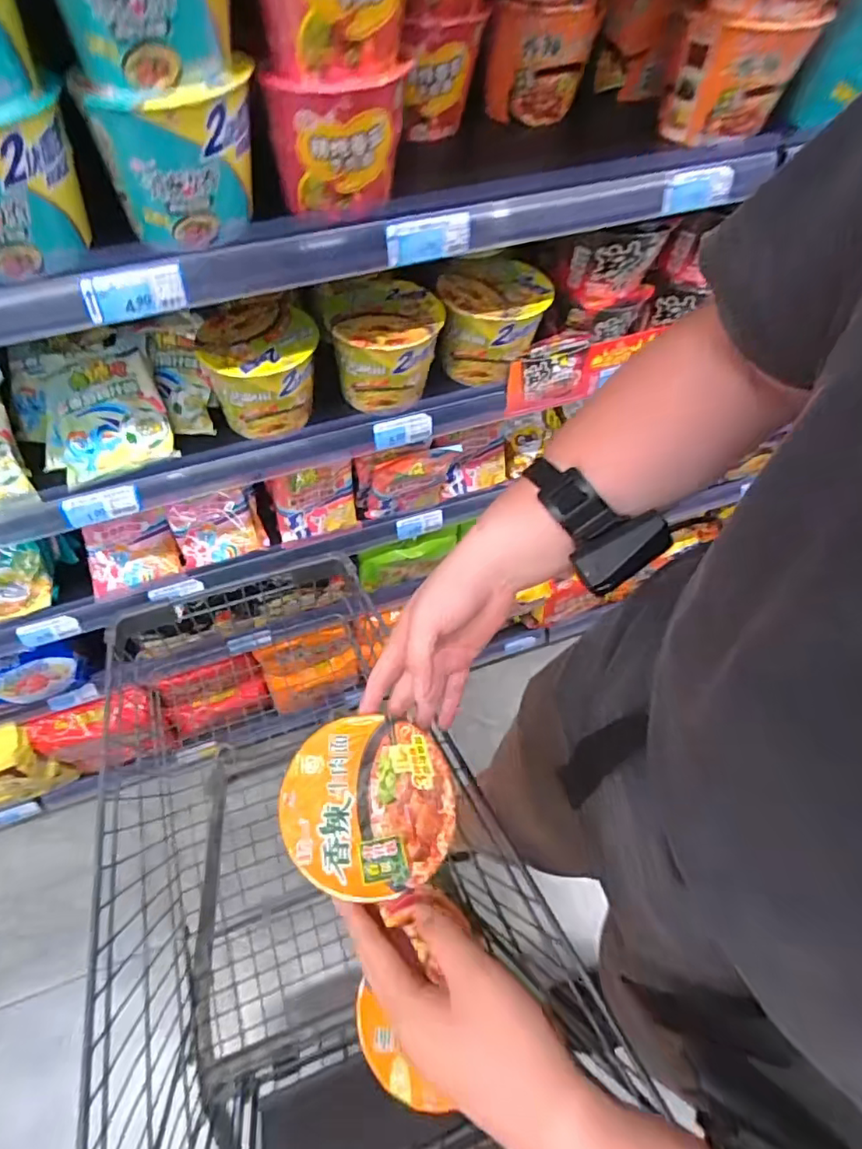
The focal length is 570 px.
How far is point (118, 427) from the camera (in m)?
0.66
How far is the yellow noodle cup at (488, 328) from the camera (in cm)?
73.0
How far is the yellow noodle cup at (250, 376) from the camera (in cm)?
68.0
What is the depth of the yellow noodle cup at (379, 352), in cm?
70.7
